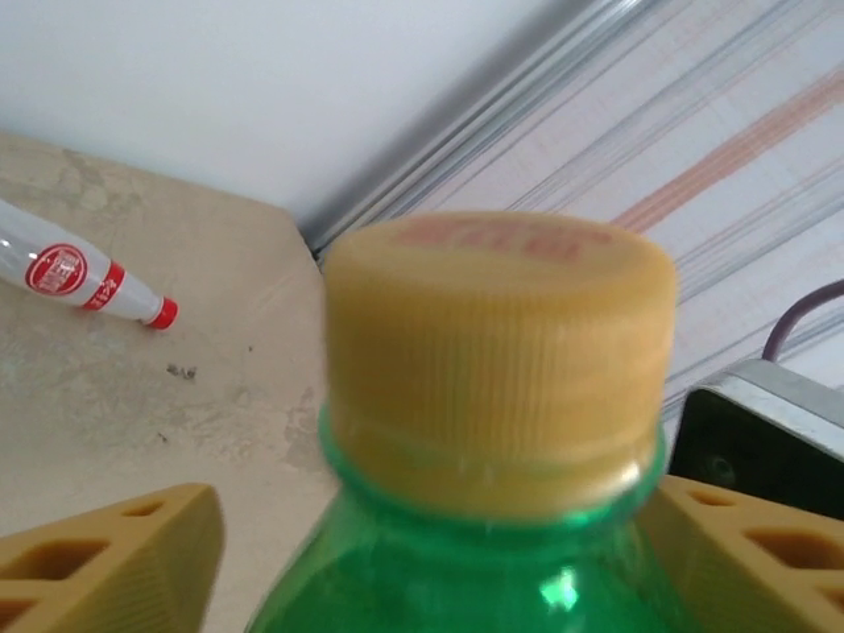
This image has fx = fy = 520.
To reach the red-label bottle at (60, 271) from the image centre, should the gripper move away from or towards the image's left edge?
towards
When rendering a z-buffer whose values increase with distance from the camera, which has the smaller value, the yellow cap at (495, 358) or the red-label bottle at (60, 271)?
the yellow cap
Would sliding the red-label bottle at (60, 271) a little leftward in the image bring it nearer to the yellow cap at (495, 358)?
no
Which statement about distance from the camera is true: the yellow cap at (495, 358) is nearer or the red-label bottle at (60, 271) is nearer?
the yellow cap is nearer
